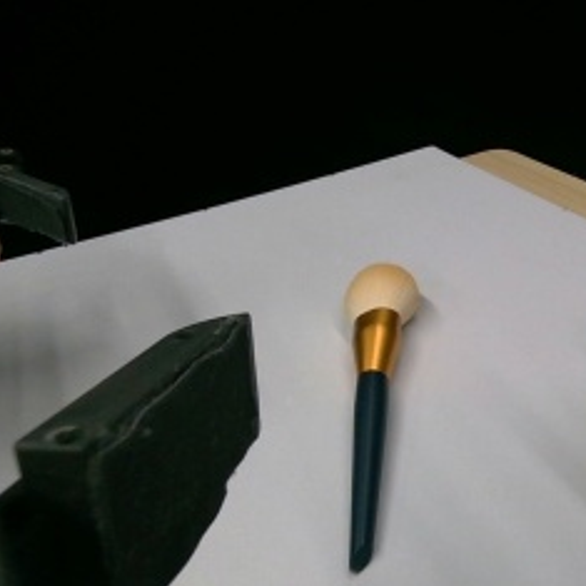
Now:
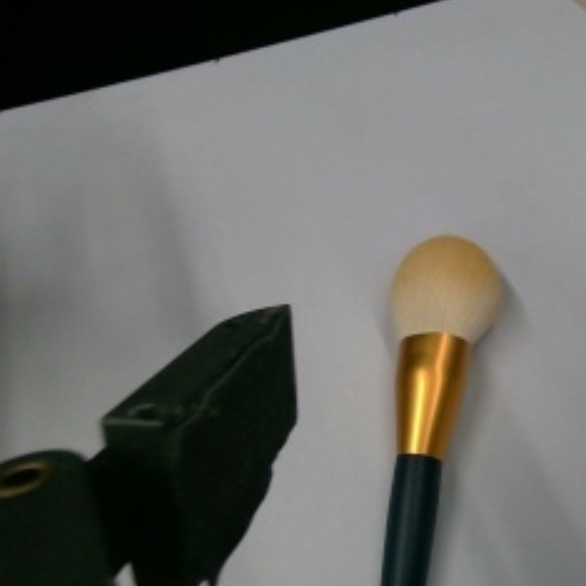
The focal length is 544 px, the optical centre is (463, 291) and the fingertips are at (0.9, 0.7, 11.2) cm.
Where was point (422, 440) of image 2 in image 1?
[375, 362]
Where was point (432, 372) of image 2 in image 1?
[377, 327]
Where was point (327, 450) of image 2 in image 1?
[307, 395]
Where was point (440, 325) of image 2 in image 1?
[379, 303]
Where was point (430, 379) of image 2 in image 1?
[376, 330]
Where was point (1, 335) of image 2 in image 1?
[55, 371]
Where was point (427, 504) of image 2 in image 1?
[380, 397]
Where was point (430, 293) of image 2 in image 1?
[371, 287]
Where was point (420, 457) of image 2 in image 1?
[374, 373]
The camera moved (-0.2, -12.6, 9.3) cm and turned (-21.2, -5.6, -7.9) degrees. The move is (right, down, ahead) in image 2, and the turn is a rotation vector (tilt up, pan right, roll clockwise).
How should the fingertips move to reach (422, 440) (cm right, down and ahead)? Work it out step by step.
Same point in image 1: (375, 362)
Lens distortion: small
Corrected for the turn = (375, 362) rotated by (21.2, 5.6, 7.9) degrees = (433, 149)
Disparity in y = 149 - 440 = -291 px
Pixels from centre = 149 - 291 = -142 px
Depth = (focal length * move down - pixels from centre * move ahead) / disparity = (544 * (-12.6) - (-142) * 9.3) / (-291) = (-6854.4 - (-1320.6)) / (-291) = -5533.8 / (-291) = 19.0 cm
Right of the camera = (x - centre x) * depth / focal length = (422 - 463) * 19.0 / 544 = -1.4 cm
Down from the camera = (y - centre y) * depth / focal length = (440 - 291) * 19.0 / 544 = 5.2 cm
From the fingertips = (right, down, depth) - fingertips = (-1.4, 5.2, 19.0) - (0.9, 0.7, 11.2) = (-2.3, 4.5, 7.8) cm
If I closed now, would that point be between the fingertips? no
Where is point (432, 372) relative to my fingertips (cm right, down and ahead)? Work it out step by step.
Same point in image 1: (377, 327)
Lens distortion: small
Corrected for the turn = (377, 327) rotated by (21.2, 5.6, 7.9) degrees = (439, 112)
Disparity in y = 112 - 372 = -260 px
Pixels from centre = 112 - 291 = -179 px
Depth = (focal length * move down - pixels from centre * move ahead) / disparity = (544 * (-12.6) - (-179) * 9.3) / (-260) = (-6854.4 - (-1664.7)) / (-260) = -5189.7 / (-260) = 20.0 cm
Right of the camera = (x - centre x) * depth / focal length = (432 - 463) * 20.0 / 544 = -1.1 cm
Down from the camera = (y - centre y) * depth / focal length = (372 - 291) * 20.0 / 544 = 3.0 cm
From the fingertips = (right, down, depth) - fingertips = (-1.1, 3.0, 20.0) - (0.9, 0.7, 11.2) = (-2.0, 2.3, 8.8) cm
If I closed now, would that point be between the fingertips? no
